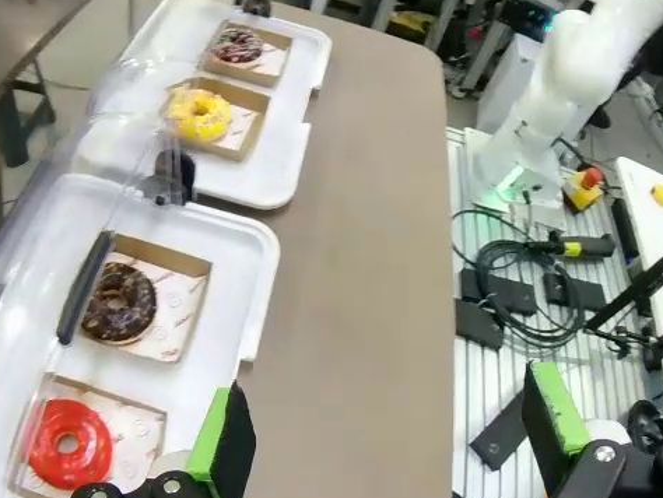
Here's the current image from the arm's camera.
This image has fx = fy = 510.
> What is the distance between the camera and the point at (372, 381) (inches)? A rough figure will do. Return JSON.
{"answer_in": 22}
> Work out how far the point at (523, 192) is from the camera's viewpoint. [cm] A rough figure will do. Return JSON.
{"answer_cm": 100}
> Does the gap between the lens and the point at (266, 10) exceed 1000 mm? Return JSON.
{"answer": false}
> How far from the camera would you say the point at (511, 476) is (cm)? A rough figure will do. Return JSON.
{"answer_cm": 68}
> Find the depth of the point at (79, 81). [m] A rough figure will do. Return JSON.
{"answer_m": 1.94}
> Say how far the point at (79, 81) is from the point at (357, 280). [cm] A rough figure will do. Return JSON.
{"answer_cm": 188}
